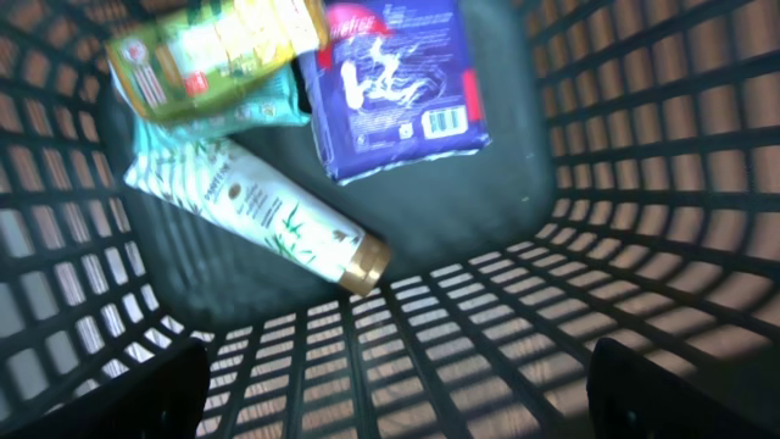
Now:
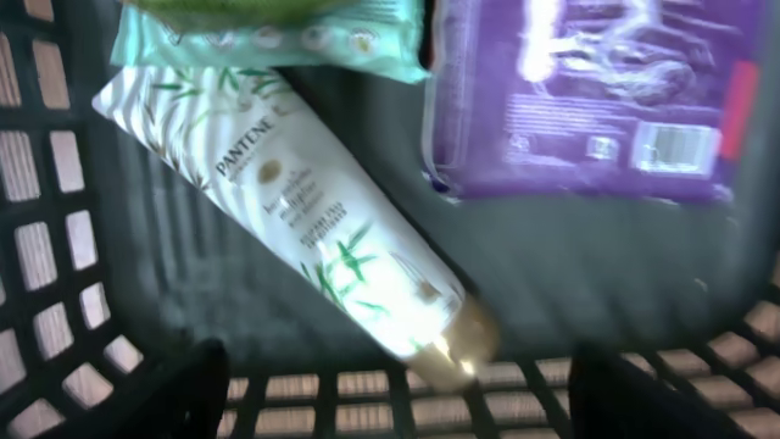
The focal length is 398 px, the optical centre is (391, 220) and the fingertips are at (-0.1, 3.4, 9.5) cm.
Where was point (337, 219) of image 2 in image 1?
[278, 207]
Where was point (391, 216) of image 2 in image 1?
[309, 199]
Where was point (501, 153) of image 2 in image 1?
[354, 148]
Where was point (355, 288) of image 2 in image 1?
[297, 243]
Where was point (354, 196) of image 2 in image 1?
[284, 193]
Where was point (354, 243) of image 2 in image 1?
[290, 218]
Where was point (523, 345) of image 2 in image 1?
[423, 265]
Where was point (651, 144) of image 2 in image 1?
[430, 123]
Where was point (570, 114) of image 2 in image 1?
[382, 119]
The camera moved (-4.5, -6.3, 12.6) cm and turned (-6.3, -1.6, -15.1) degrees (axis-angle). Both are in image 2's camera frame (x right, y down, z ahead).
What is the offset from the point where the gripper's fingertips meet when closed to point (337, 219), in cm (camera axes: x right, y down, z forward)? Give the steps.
Match in image 1: (278, 207)
Lens distortion: small
With the camera's turn undone = (278, 207) rotated by (6.3, 1.6, 15.1) degrees = (301, 136)
Shift in y = 136 - 219 = -83 px
Pixels from centre = 136 - 220 = -84 px
Depth = (focal length * move down - pixels from centre * move ahead) / shift = (398 * (-6.3) - (-84) * 12.6) / (-83) = (-2507.4 - (-1058.4)) / (-83) = -1449 / (-83) = 17.5 cm
Right of the camera = (x - centre x) * depth / focal length = (337 - 391) * 17.5 / 398 = -2.4 cm
Down from the camera = (y - centre y) * depth / focal length = (219 - 220) * 17.5 / 398 = 0.0 cm
Offset = (right, down, depth) - fingertips = (-2.4, 0.0, 17.5) - (-0.1, 3.4, 9.5) = (-2.3, -3.4, 8.0) cm
Would closing now pinch that exact spot? no
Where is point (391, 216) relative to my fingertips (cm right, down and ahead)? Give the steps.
Match in image 1: (309, 199)
Lens distortion: small
With the camera's turn undone = (309, 199) rotated by (6.3, 1.6, 15.1) degrees = (333, 136)
Shift in y = 136 - 216 = -80 px
Pixels from centre = 136 - 220 = -84 px
Depth = (focal length * move down - pixels from centre * move ahead) / shift = (398 * (-6.3) - (-84) * 12.6) / (-80) = (-2507.4 - (-1058.4)) / (-80) = -1449 / (-80) = 18.1 cm
Right of the camera = (x - centre x) * depth / focal length = (391 - 391) * 18.1 / 398 = 0.0 cm
Down from the camera = (y - centre y) * depth / focal length = (216 - 220) * 18.1 / 398 = -0.2 cm
Offset = (right, down, depth) - fingertips = (0.0, -0.2, 18.1) - (-0.1, 3.4, 9.5) = (0.1, -3.6, 8.6) cm
Would closing now pinch that exact spot? no
